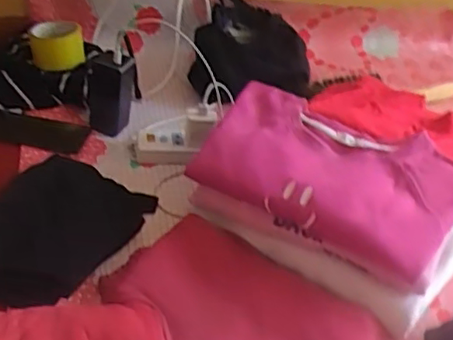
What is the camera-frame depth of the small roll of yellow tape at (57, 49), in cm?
104.4
